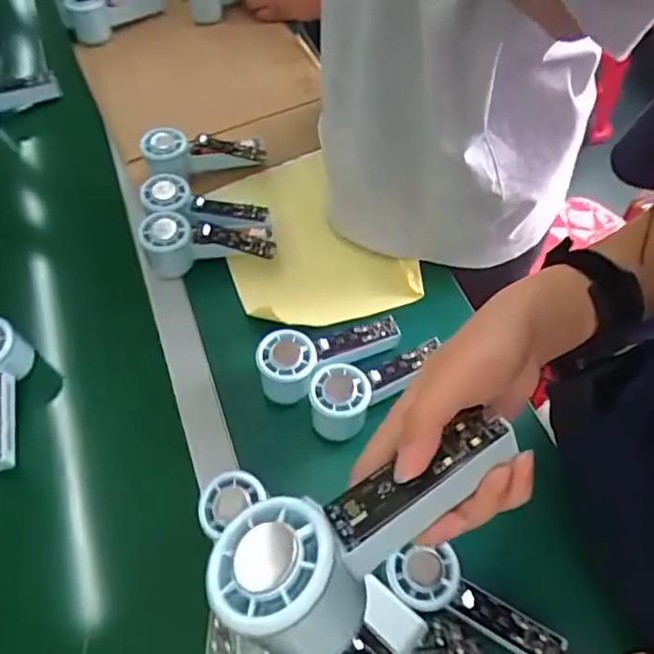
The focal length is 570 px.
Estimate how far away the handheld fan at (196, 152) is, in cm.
74.5
